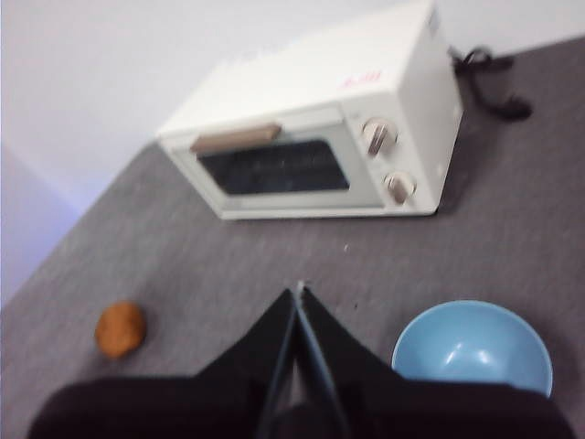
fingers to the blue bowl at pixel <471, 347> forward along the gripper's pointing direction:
19.6 centimeters
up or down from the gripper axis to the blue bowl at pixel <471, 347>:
down
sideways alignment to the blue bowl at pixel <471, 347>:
15.8 centimeters right
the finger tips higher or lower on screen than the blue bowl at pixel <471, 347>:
higher
